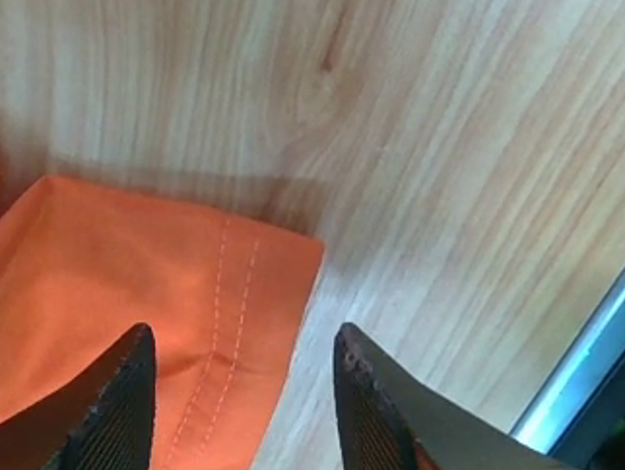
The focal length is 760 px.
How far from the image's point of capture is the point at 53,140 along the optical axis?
0.454 ft

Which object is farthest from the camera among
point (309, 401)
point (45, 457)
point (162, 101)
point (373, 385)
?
point (309, 401)

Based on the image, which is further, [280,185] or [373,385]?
[280,185]

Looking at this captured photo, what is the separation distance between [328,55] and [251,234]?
0.038 m

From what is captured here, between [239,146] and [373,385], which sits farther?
[239,146]

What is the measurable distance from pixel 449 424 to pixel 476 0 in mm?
71

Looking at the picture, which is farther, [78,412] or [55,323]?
[55,323]

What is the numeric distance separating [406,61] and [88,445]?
0.275 ft

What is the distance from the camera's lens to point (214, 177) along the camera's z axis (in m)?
0.144

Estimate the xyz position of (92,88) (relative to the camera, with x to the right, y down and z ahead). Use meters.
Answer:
(-0.040, -0.026, 0.133)

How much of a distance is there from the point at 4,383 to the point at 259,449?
0.064m

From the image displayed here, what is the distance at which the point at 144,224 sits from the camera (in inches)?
5.76

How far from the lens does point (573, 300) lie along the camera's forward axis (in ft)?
0.536

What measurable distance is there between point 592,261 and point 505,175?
0.029 m

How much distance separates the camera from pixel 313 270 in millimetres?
153

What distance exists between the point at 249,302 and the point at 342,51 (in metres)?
0.055

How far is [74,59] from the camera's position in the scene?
130mm

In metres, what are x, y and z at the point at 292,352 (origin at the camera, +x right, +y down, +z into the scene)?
(-0.005, 0.026, 0.165)

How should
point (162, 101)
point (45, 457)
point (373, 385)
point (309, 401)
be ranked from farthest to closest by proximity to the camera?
point (309, 401) > point (162, 101) > point (373, 385) > point (45, 457)

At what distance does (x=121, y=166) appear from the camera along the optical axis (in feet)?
0.465

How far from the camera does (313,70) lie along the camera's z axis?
5.27 inches

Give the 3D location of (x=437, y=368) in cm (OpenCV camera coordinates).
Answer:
(2.8, 3.0, 17.2)

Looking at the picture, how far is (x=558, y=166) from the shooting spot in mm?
146
